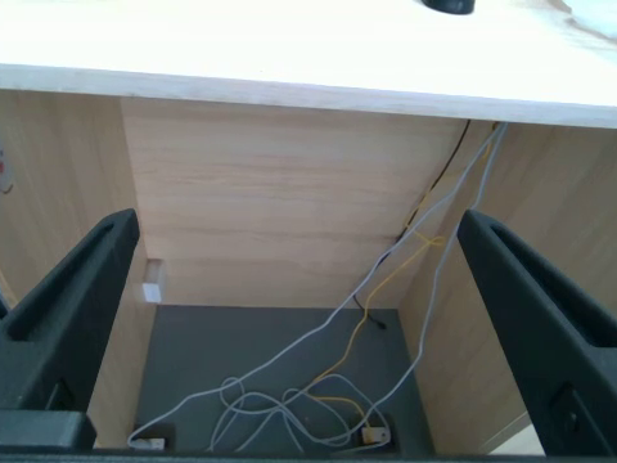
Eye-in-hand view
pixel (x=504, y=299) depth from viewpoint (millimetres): 116
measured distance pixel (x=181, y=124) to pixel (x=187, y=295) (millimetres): 555
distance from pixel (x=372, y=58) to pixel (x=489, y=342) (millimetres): 761
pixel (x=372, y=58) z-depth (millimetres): 321
